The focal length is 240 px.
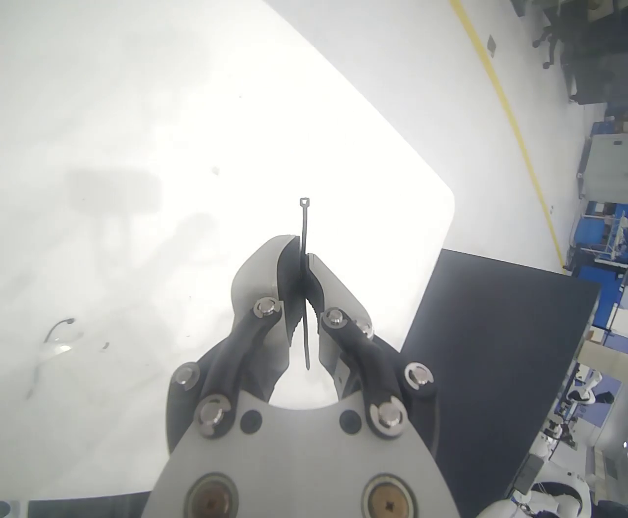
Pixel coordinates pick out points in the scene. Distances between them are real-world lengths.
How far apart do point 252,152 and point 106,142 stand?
13.1cm

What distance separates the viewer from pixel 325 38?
90.8cm

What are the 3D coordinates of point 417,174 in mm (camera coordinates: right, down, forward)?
(196, -148, 407)

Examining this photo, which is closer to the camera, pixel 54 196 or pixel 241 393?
pixel 241 393

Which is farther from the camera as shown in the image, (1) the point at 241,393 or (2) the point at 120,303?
(2) the point at 120,303

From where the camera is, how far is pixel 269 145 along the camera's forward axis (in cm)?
26.4

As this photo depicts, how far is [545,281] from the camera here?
537 mm

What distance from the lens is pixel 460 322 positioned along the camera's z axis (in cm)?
65.9

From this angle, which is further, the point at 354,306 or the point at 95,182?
the point at 95,182

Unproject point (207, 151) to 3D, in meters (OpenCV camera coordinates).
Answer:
(-0.098, -0.108, 0.233)

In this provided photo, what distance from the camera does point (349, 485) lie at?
46mm

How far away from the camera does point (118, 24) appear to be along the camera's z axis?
0.171 meters

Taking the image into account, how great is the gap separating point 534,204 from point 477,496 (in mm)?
3362

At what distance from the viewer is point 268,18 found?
0.749 feet

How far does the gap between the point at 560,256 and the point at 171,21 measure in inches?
230.08

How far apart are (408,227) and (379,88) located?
1030 mm

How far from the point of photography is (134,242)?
21.8cm

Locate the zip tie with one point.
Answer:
(304, 221)
